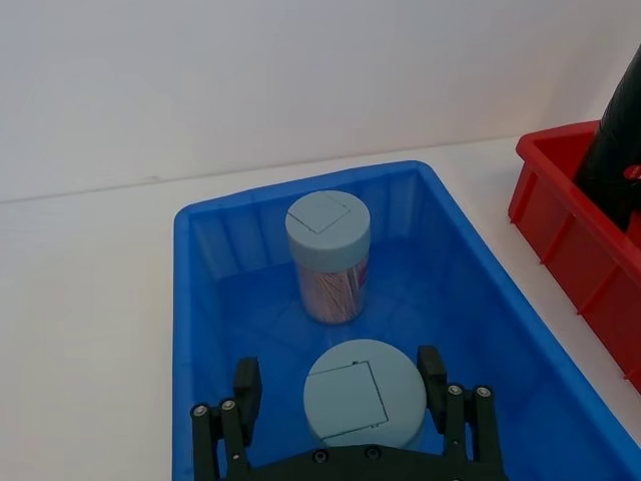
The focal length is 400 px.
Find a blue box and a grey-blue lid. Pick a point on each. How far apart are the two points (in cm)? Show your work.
Blue box: at (442, 293), depth ≈ 27.4 cm
Grey-blue lid: at (328, 220), depth ≈ 21.8 cm
Difference across the image ≈ 9.3 cm
Depth difference = 27.4 − 21.8 = 5.6 cm
Straight-line distance = √(difference across the image² + depth difference²) = √(9.3² + 5.6²) = 10.9 cm
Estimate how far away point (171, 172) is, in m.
0.382
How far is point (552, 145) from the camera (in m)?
0.295
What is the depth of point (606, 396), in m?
0.235
